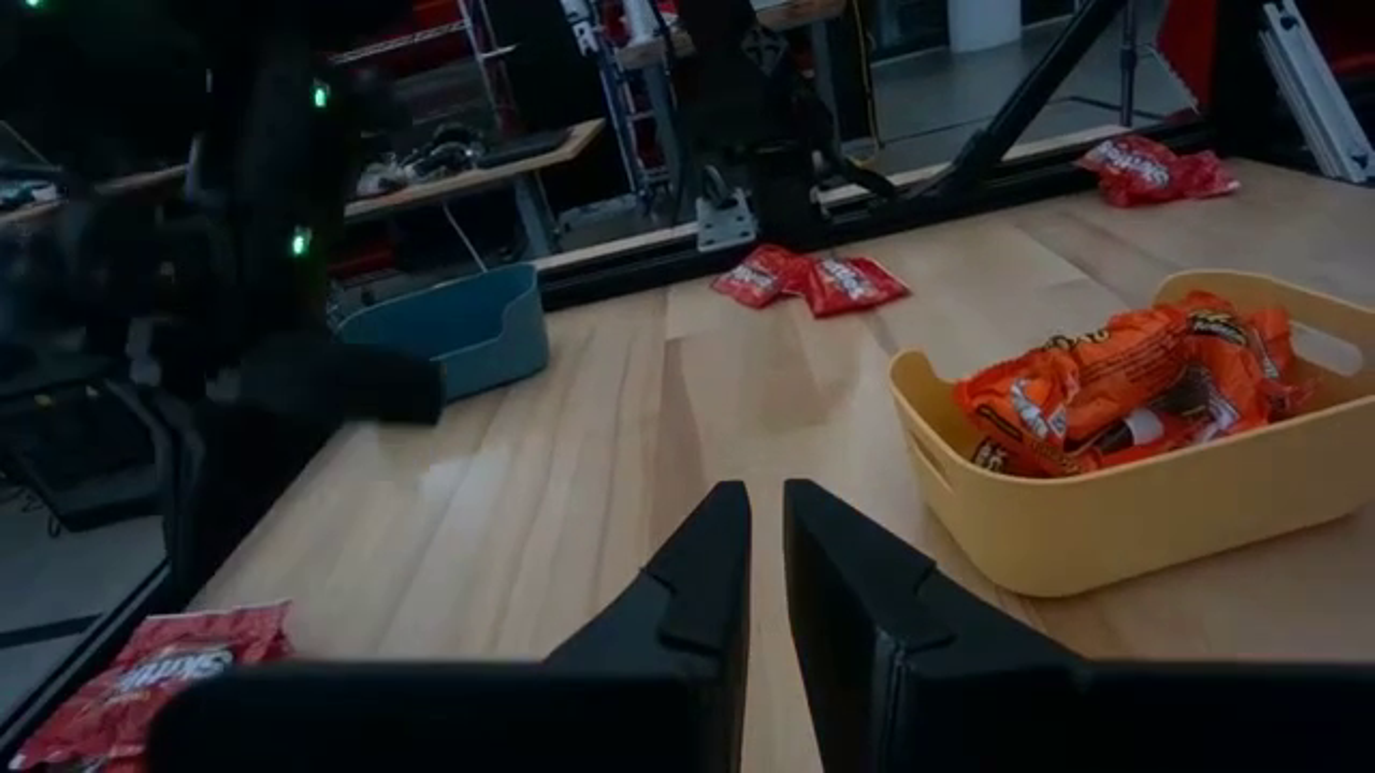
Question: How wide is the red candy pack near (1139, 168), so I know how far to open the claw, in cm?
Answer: 4.5

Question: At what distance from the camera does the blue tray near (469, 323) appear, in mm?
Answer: 559

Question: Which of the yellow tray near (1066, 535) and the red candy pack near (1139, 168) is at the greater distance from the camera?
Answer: red candy pack

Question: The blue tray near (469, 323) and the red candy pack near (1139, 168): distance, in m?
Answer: 0.521

